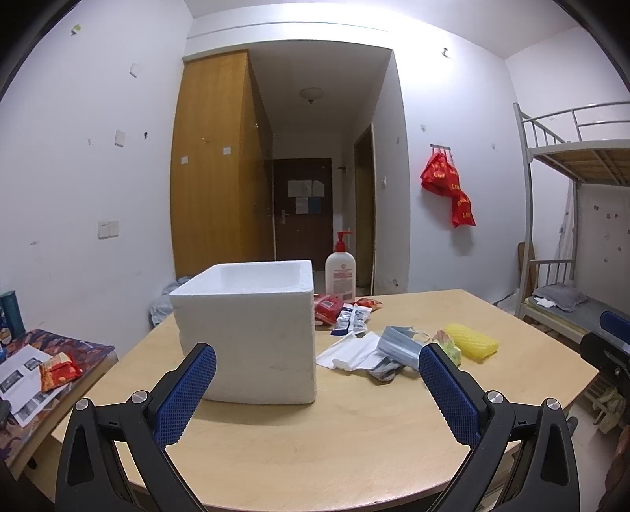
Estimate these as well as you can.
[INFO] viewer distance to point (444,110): 59.5 inches
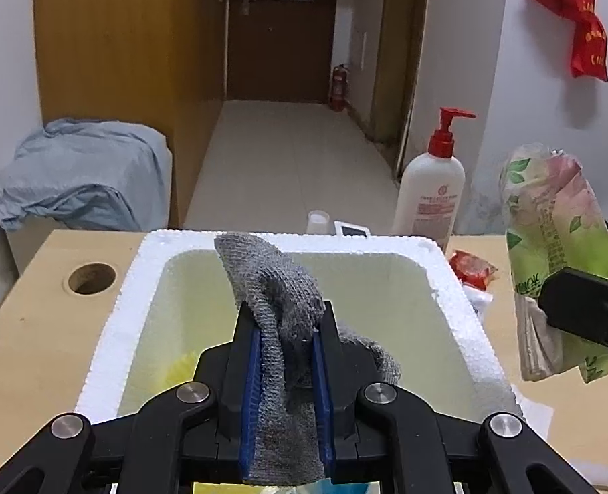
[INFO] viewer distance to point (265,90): 154.6 inches
